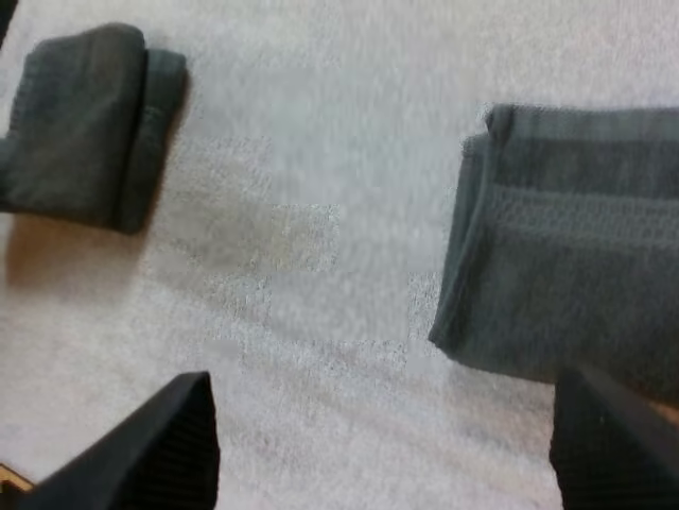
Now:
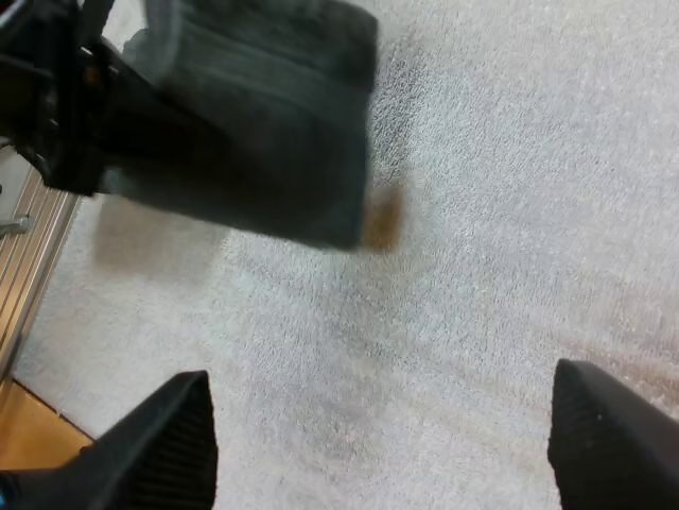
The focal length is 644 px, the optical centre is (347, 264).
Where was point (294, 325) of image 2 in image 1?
[218, 339]
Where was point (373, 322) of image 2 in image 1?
[298, 330]
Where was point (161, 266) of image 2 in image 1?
[77, 286]
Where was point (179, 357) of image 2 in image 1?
[101, 380]
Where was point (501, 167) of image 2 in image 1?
[414, 169]
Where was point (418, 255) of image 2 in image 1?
[339, 260]
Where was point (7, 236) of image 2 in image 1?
out of view
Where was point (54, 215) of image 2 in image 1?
out of view
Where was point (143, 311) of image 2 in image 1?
[60, 335]
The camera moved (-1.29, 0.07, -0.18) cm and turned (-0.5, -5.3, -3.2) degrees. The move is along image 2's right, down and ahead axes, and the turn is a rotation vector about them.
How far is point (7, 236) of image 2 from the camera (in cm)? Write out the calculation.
In image 1: out of view, so can't triangulate
Depth ≈ 66.0 cm
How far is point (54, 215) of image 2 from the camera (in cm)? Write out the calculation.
In image 1: out of view, so can't triangulate
Depth ≈ 63.6 cm
